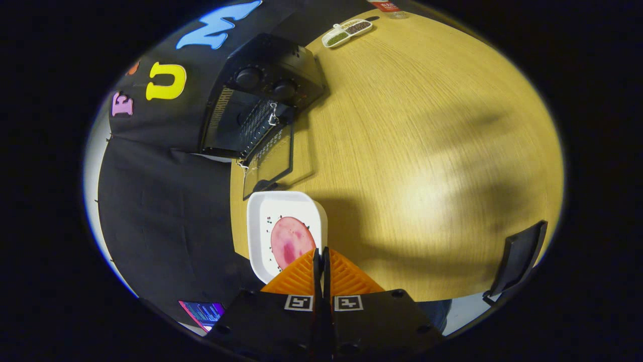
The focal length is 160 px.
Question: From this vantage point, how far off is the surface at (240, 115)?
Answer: Approximately 44.8 centimeters.

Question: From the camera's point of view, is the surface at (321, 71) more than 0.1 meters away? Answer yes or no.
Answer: yes

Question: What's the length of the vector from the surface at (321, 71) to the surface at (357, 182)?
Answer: Roughly 28.3 centimeters.

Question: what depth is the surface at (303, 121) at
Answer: Around 29.8 centimeters.

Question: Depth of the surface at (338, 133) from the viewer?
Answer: 23.7 centimeters or so.

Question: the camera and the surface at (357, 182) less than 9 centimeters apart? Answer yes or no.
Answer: no

